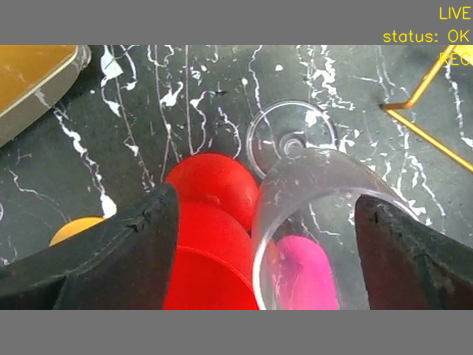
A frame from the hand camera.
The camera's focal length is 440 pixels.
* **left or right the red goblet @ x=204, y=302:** Left
